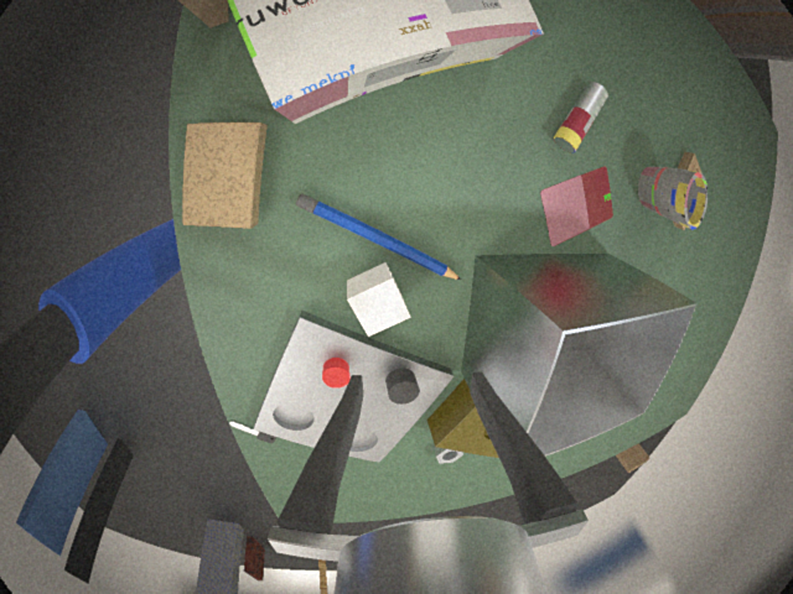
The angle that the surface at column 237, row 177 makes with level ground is 0 deg.
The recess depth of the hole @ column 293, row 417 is 0.3 in.
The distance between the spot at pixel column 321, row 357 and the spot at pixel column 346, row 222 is 4.4 in.
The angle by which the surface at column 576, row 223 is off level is 0 deg.
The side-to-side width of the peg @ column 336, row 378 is 0.9 in.
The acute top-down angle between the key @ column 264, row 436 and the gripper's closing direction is 34 deg.
